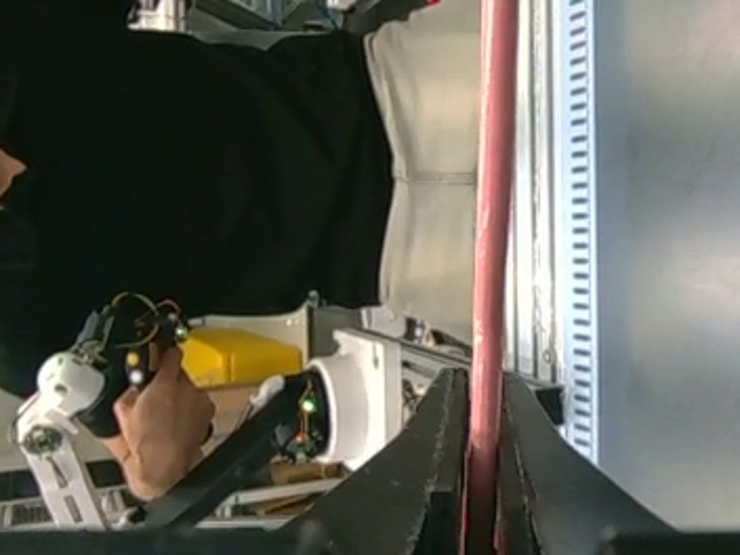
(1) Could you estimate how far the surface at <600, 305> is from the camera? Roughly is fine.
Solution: About 0.57 m.
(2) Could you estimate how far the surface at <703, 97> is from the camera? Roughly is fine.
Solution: About 0.46 m.
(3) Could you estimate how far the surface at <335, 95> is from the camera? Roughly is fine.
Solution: About 1.02 m.
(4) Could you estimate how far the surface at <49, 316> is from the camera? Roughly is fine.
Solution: About 0.95 m.
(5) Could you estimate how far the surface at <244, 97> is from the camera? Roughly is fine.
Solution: About 1.01 m.
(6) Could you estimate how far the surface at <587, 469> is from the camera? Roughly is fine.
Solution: About 0.09 m.
